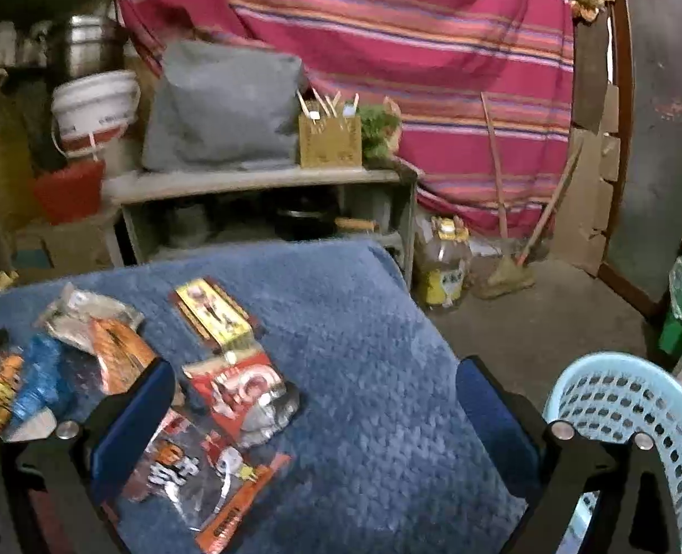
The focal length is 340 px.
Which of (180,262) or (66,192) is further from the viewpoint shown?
(66,192)

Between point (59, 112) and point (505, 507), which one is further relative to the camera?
point (59, 112)

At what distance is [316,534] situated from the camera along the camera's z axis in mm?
172

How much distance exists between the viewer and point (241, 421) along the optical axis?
0.231 metres

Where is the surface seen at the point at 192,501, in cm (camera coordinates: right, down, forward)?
(-8.7, 14.1, 16.2)

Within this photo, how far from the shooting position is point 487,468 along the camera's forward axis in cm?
20.5

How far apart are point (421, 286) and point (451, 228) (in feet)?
0.792

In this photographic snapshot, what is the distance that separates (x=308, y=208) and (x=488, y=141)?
88.0cm

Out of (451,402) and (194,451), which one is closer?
(194,451)

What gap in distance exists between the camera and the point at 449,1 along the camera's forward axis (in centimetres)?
90.4

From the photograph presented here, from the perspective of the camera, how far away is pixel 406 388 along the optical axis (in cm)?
28.3

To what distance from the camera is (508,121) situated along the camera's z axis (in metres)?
1.210

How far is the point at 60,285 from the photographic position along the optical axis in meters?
0.392

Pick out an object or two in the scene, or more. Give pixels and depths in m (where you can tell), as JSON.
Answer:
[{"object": "blue blanket", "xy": [367, 338], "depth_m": 0.339}, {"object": "light blue basket", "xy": [639, 426]}]

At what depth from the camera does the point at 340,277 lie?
17.29 inches

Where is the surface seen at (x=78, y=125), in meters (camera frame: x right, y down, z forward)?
(-0.746, -0.430, 0.689)

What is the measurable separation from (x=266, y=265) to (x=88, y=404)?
29.6 cm

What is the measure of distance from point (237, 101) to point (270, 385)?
712mm
